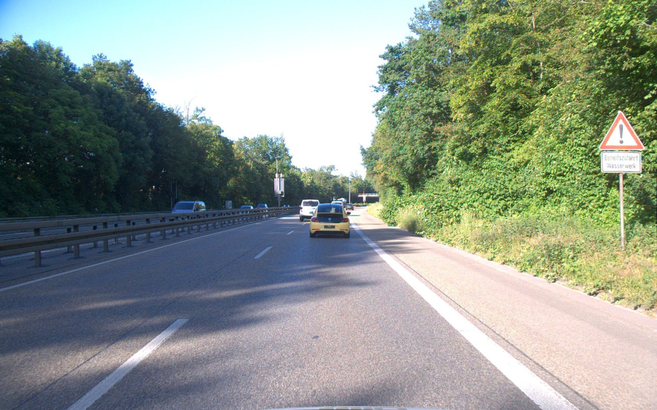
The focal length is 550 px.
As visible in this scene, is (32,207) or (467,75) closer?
(467,75)

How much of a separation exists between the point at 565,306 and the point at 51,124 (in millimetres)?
42088

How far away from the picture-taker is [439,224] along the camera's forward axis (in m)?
24.5

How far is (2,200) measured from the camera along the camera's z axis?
3873 centimetres

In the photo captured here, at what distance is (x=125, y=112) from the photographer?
5346 centimetres

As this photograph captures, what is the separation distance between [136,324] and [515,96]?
21.8 metres

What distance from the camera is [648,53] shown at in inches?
496

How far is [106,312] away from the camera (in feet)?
24.6

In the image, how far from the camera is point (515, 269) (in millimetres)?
12999

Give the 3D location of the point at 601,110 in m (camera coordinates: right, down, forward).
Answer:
(8.88, -2.87, 18.35)

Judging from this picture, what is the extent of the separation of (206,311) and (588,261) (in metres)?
7.18

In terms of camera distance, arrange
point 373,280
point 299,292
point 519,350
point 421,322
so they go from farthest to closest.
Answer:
point 373,280, point 299,292, point 421,322, point 519,350

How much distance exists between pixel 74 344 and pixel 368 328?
3316 millimetres

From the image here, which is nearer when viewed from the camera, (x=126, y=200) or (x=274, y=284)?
(x=274, y=284)

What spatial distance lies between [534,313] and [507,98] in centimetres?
1894

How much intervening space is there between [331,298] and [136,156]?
4970 centimetres

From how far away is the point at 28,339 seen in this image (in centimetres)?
604

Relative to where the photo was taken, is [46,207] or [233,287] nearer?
[233,287]

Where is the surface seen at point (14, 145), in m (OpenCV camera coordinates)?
(-23.50, -3.97, 40.60)

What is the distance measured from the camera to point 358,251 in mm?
17258

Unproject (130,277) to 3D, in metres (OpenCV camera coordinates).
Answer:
(-3.99, 1.43, 10.85)

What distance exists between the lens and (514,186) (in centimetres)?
2259

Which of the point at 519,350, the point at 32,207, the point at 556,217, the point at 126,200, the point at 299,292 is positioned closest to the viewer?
the point at 519,350
